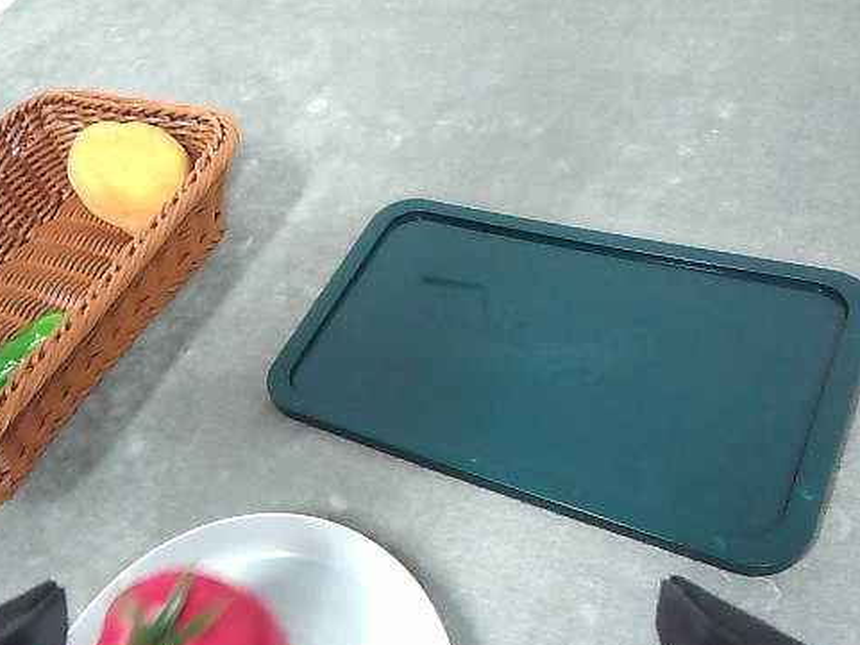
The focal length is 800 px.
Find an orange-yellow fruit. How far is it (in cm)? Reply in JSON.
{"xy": [126, 165], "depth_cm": 47.6}
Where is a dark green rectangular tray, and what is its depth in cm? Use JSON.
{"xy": [655, 392], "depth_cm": 37.4}
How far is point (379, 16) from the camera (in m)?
0.626
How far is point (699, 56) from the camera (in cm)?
50.4
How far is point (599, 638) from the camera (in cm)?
32.2
